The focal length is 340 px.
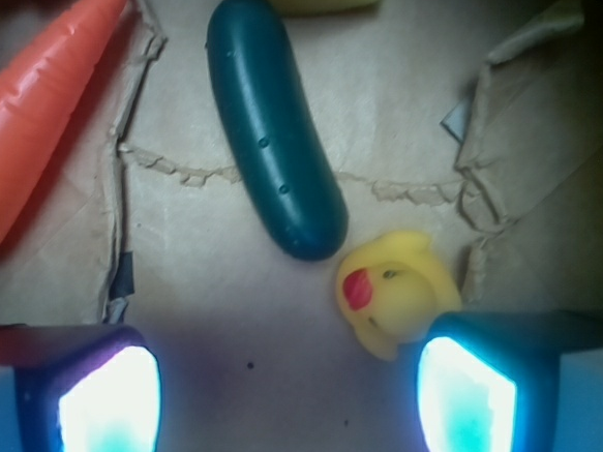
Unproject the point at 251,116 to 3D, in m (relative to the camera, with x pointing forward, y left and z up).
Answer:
(0.082, 0.012, 0.027)

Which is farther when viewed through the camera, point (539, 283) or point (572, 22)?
point (539, 283)

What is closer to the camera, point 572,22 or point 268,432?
point 572,22

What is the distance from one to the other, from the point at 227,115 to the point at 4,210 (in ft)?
0.227

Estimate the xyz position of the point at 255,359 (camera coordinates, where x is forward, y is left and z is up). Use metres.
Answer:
(0.104, 0.014, -0.041)

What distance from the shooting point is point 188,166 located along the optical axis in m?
0.102

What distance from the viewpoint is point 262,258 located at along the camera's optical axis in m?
0.104

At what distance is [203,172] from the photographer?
102 millimetres

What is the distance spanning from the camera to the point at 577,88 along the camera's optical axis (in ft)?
0.330

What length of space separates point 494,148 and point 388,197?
0.034 metres

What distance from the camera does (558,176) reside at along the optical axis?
10.2 centimetres

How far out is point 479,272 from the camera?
10.1 centimetres

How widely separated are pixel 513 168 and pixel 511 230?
0.018 m

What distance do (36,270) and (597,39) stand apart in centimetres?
19.2

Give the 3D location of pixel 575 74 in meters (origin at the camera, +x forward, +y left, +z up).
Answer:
(0.100, -0.084, 0.046)

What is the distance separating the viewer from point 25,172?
0.281 feet

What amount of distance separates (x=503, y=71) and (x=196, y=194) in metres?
0.097

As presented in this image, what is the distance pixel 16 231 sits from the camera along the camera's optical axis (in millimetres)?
99

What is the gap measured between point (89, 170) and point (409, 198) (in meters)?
0.098

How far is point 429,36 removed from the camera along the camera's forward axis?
0.333 ft
